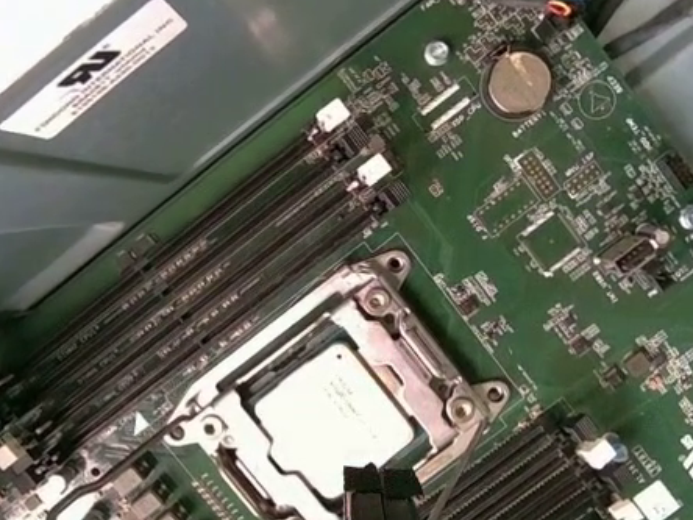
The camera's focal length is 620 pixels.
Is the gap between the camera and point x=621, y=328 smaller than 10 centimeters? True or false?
False.

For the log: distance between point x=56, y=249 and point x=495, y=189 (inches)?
5.5 inches.

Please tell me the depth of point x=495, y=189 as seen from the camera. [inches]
8.0 inches.

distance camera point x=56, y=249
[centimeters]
18.4 centimeters.

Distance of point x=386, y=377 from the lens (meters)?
0.203 meters.

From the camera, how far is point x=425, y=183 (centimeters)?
20.4 centimeters.

